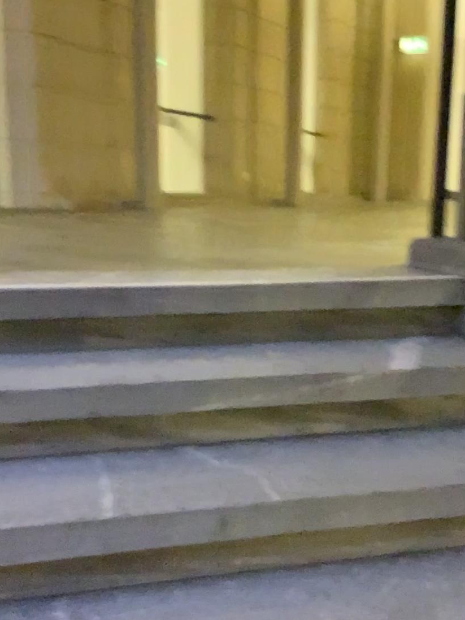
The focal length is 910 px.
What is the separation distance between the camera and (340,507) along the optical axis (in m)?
1.63

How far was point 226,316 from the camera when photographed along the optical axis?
2.20m

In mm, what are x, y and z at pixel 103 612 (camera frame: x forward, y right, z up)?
(1458, -212, -494)

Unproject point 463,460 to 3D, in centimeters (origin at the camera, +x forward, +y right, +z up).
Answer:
(179, 46, -30)

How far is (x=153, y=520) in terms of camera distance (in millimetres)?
1540

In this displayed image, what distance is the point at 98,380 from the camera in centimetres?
180

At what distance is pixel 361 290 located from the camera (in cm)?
228

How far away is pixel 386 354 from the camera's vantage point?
2.05m

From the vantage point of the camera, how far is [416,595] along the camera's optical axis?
1.52 m

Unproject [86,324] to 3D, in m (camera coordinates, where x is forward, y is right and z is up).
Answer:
(2.15, -0.34, -0.04)

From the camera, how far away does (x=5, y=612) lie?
4.77ft

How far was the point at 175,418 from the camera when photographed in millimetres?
1883
